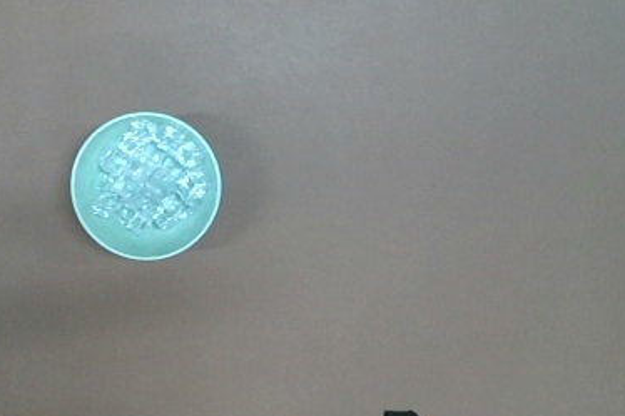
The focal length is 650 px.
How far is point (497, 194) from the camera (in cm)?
65.4
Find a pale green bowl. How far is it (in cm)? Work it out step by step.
Location: (156, 244)
Edge pixels: (71, 186), (221, 186)
Size in the image = 221 - 71 = 150 px
True size: about 13.6 cm
Depth = focal length * true size / size in the image = 650 * 13.6 / 150 = 58.9 cm
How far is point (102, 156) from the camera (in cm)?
59.9
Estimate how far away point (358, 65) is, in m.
0.628
